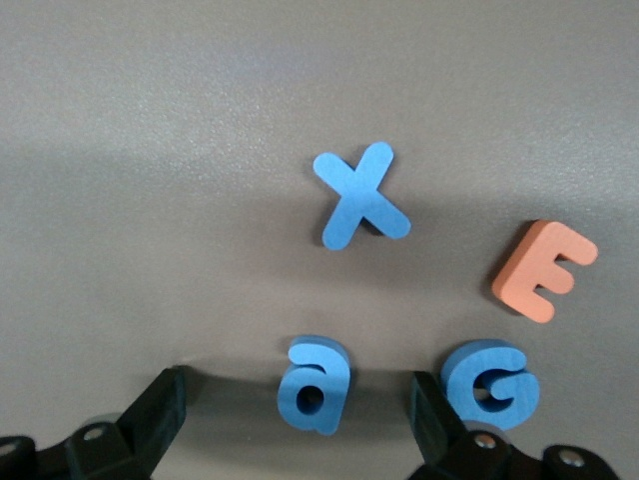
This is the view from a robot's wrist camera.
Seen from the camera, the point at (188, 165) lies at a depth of 13 cm.
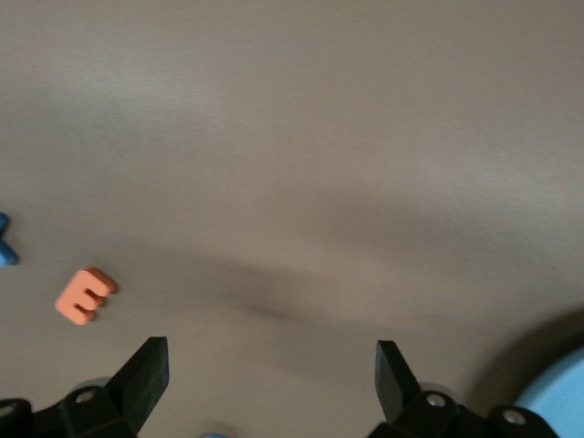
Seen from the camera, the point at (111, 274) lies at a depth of 21 cm.
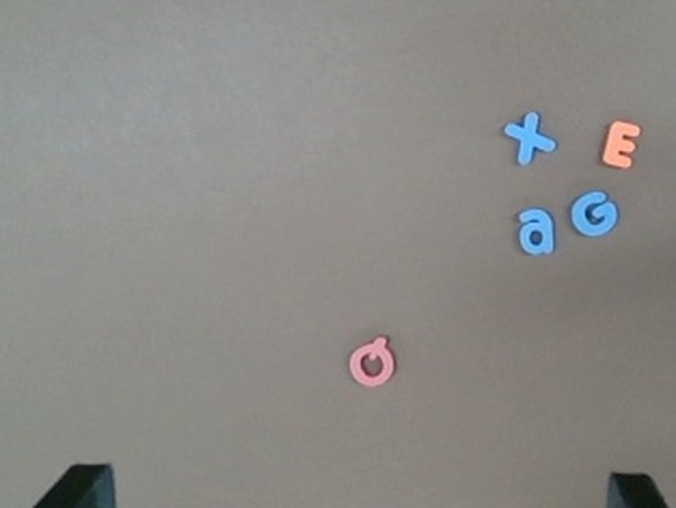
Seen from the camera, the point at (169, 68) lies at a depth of 63 cm.
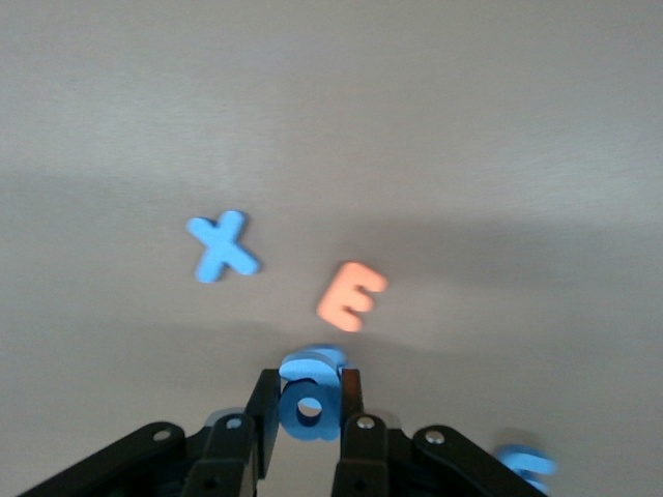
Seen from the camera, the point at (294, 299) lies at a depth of 20 cm.
